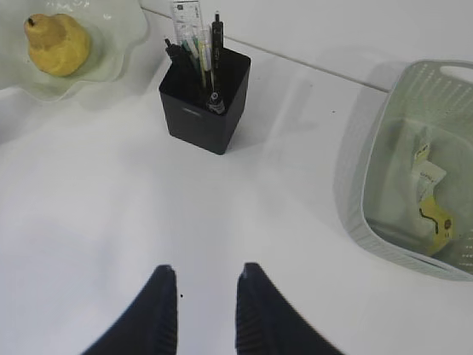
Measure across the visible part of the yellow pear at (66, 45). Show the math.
Real size ≈ 7.2 cm
Endpoints: (29, 45), (90, 45)
Apparent size = 90 - 29 = 61 px
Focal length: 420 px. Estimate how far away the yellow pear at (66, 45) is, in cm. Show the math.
Depth = focal length × real size / apparent size = 420 × 7.2 / 61 = 49.6 cm
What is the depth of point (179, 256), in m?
0.471
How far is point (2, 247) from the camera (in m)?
0.481
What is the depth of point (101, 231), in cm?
48.3
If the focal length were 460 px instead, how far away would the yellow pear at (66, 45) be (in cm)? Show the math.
Depth = focal length × real size / apparent size = 460 × 7.2 / 61 = 54.3 cm
